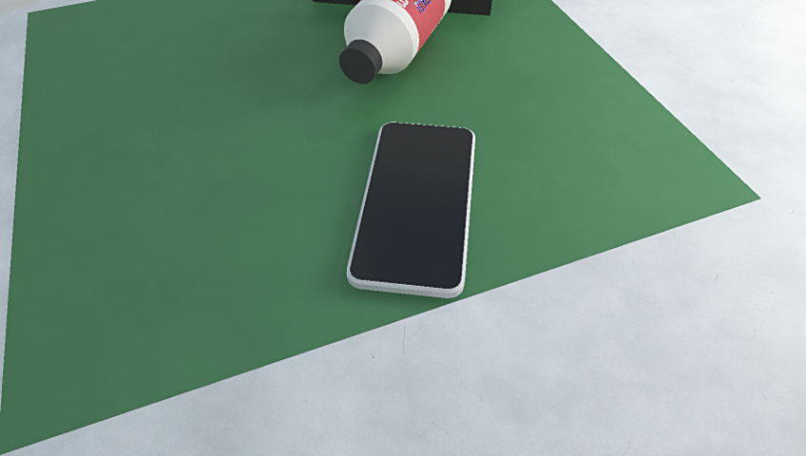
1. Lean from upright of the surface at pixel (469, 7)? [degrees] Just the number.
0
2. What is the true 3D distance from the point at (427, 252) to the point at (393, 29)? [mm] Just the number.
183
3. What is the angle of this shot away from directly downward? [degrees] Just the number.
39
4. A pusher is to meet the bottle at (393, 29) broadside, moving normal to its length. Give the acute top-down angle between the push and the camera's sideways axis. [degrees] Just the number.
24
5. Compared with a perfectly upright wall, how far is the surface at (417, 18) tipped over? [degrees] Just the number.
30
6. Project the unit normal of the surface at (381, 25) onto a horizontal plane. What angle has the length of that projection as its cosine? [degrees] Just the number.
49
